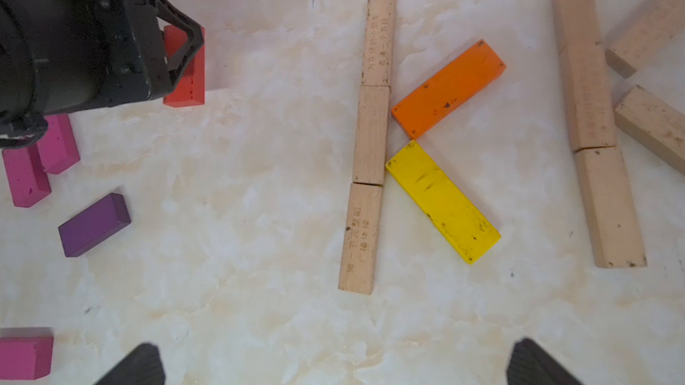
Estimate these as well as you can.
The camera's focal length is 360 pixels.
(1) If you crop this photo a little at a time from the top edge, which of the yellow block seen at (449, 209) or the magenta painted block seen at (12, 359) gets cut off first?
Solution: The yellow block.
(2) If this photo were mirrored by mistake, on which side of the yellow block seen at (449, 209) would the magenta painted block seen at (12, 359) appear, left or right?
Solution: Right.
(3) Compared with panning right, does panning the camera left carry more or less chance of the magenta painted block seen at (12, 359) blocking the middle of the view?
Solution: More.
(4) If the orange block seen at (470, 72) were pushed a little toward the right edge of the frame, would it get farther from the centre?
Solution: Yes.
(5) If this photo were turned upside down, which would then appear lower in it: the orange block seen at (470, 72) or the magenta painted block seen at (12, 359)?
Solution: The orange block.
